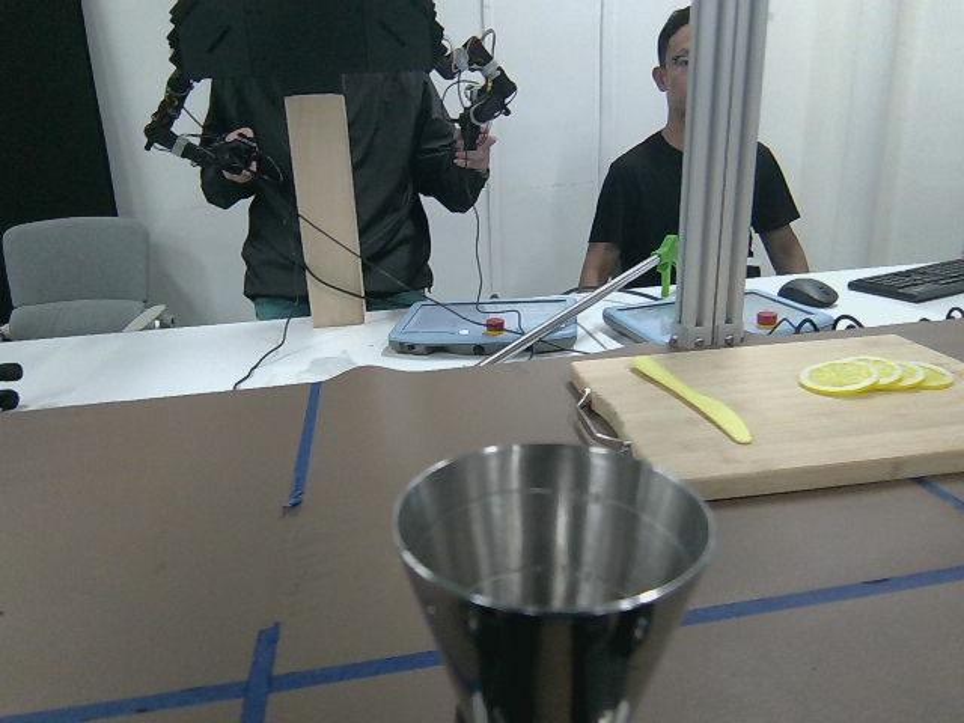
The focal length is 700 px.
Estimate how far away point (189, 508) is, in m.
0.465
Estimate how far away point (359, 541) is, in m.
0.418
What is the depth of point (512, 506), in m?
0.162
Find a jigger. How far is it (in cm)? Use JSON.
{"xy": [553, 558], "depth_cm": 16.2}
